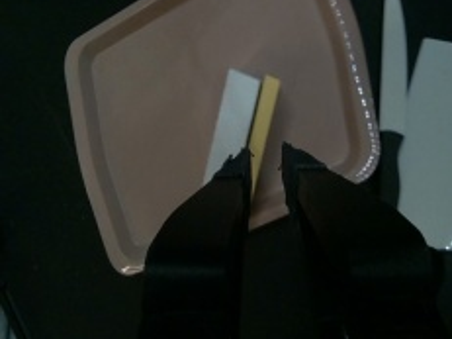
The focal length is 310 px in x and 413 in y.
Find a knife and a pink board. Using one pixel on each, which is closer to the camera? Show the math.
Knife: pixel (388, 71), depth ≈ 20.7 cm
Pink board: pixel (157, 61), depth ≈ 23.9 cm
Depths: 20.7 < 23.9
Closer: knife
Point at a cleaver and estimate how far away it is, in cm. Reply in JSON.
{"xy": [441, 130], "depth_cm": 20.1}
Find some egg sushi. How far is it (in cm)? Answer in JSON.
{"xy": [249, 114], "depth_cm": 19.0}
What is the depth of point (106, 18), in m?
0.249
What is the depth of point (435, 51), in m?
0.203
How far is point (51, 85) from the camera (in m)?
0.258
